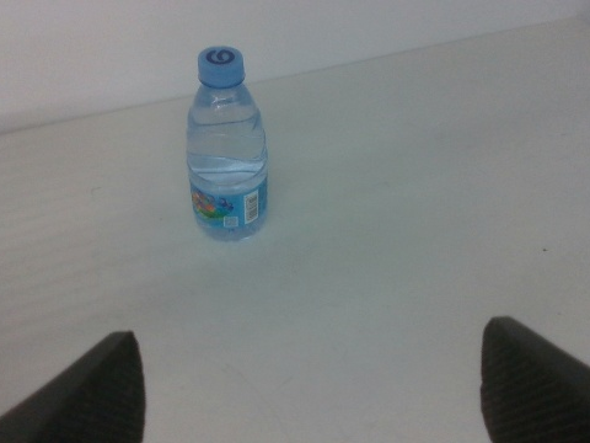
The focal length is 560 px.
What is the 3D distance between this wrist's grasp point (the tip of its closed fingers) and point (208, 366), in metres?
0.31

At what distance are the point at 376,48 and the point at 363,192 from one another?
0.24 meters

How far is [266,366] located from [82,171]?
288mm

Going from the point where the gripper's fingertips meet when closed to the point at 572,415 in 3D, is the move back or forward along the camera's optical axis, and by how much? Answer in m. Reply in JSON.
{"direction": "back", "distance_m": 0.035}

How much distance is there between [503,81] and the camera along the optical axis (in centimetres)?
69.2

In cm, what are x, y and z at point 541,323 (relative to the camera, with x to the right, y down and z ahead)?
(19.5, 8.0, 43.8)

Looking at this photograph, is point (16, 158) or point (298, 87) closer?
point (16, 158)

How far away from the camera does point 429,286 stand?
1.516 ft

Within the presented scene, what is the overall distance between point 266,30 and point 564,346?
1.425 ft

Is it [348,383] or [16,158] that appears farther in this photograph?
[16,158]

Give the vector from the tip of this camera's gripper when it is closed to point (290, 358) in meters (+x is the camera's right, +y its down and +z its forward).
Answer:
(-0.009, 0.072, 0.293)

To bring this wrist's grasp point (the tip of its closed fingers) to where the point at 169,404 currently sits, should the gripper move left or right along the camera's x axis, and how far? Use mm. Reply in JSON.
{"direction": "left", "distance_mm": 93}

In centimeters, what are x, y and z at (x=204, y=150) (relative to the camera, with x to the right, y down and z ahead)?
(-6.9, -5.4, 42.4)

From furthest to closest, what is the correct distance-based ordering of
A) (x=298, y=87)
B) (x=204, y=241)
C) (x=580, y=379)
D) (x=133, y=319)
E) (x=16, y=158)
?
(x=298, y=87)
(x=16, y=158)
(x=204, y=241)
(x=133, y=319)
(x=580, y=379)

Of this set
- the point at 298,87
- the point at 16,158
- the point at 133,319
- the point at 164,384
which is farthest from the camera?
the point at 298,87

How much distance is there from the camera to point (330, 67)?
2.279ft

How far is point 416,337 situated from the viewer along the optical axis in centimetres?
42.6

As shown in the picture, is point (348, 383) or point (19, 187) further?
point (19, 187)

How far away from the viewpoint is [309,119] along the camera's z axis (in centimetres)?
62.9

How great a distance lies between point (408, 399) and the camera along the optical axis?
1.279ft

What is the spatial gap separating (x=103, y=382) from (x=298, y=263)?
0.39 metres

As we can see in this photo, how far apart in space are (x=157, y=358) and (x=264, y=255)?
12.7 centimetres

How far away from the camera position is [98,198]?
0.53m

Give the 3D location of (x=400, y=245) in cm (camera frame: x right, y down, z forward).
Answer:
(9.4, 2.1, 49.5)

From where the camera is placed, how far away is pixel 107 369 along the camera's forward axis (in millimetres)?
96

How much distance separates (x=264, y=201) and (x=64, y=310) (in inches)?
7.17

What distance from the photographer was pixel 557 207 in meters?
0.53
